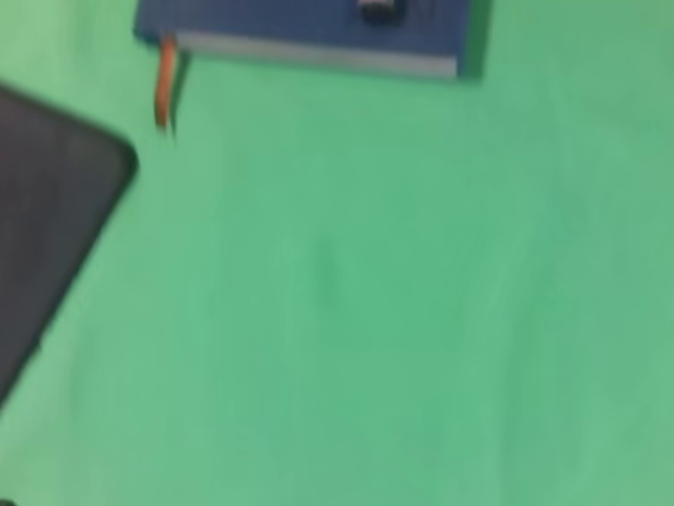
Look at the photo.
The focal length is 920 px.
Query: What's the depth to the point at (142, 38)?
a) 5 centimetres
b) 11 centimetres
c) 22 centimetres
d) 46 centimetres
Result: d)
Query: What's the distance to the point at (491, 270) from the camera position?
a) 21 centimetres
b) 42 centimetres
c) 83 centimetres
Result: b)
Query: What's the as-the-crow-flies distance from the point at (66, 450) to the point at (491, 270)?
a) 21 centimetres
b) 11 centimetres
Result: a)
